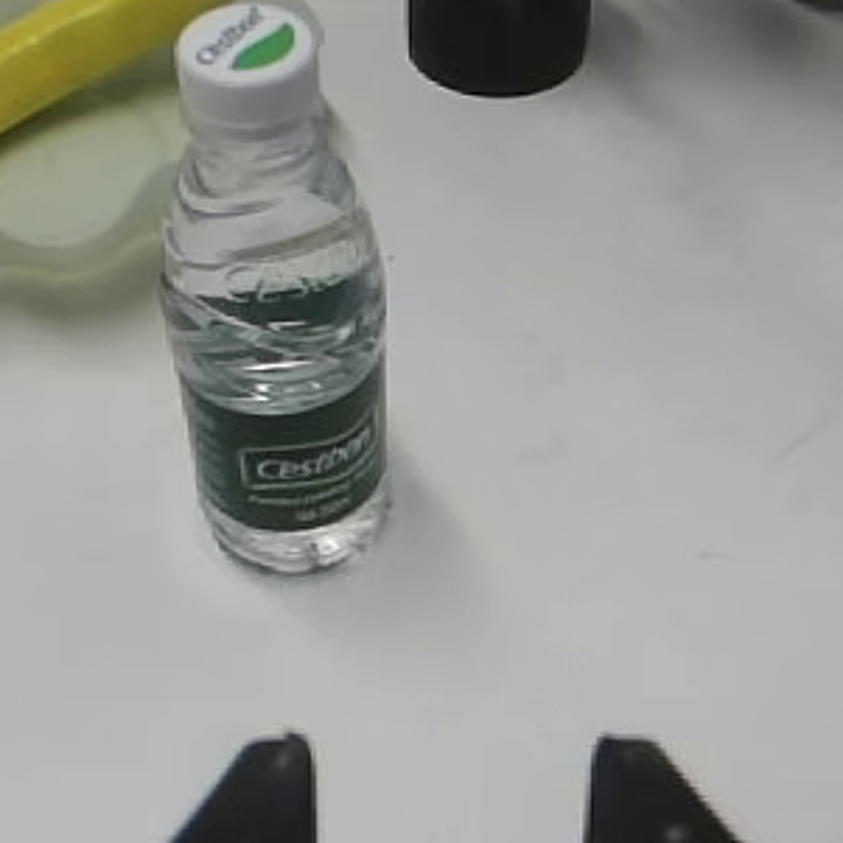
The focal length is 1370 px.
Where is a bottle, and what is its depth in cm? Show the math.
Pixel: (270, 253)
Edge pixels: (163, 292), (381, 286)
Size in the image = sqrt((381 - 163)^2 + (292 - 286)^2) = 218 px
Actual size: about 5.4 cm
Depth = focal length * actual size / size in the image = 1370 * 5.4 / 218 = 33.9 cm
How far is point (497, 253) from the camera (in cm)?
50.7
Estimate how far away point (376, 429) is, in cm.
38.5
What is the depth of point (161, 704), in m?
0.389
